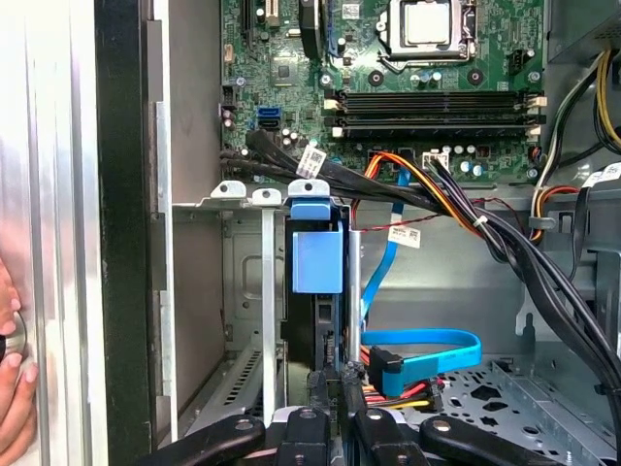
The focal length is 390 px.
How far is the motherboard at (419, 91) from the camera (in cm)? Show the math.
Physical size: about 23.9 cm
Edge pixels: (222, 91), (541, 91)
Apparent size = 541 - 222 = 319 px
Depth = focal length * physical size / apparent size = 390 * 23.9 / 319 = 29.2 cm
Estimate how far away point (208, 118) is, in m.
0.28
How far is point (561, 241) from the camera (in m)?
0.25
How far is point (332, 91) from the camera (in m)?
0.28
